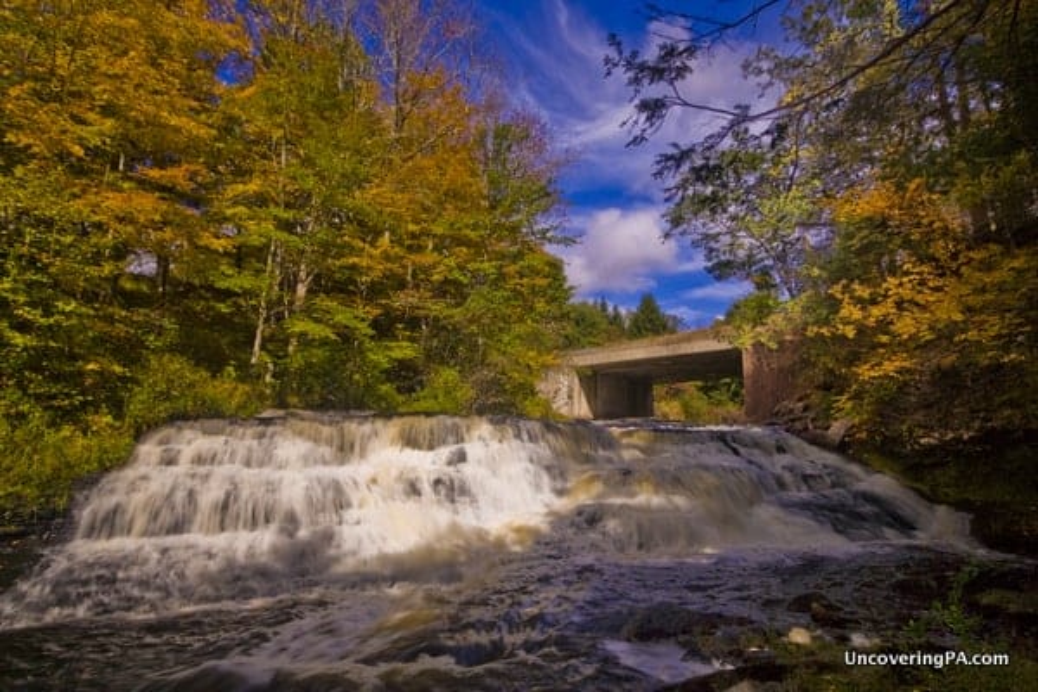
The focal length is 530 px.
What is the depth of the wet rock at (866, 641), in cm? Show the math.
Edges: (848, 640), (881, 640)
Real span ≈ 22.2 cm
Apparent span = 881 − 848 = 33 px
Depth = focal length × real span ÷ apparent span = 530 × 22.2 ÷ 33 = 356.5 cm
